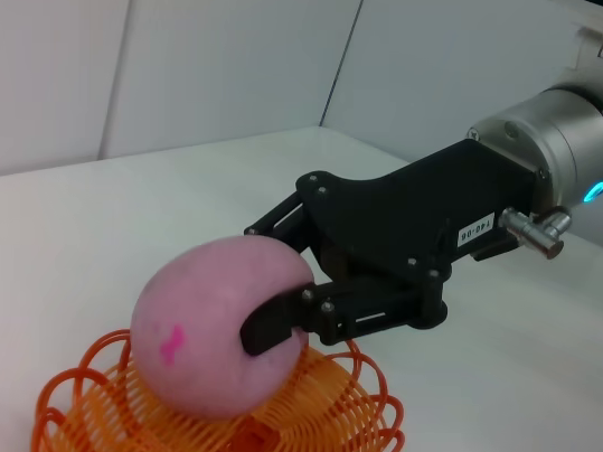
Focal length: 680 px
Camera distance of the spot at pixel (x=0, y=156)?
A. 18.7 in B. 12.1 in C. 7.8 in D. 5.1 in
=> A
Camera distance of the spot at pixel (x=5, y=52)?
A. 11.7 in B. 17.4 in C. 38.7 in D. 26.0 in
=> B
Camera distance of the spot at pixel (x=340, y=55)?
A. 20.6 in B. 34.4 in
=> B
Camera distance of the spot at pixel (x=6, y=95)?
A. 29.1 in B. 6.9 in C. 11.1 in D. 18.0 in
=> D
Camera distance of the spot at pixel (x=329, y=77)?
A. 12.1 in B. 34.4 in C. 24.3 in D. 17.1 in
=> B
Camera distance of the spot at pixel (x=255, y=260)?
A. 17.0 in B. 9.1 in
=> B
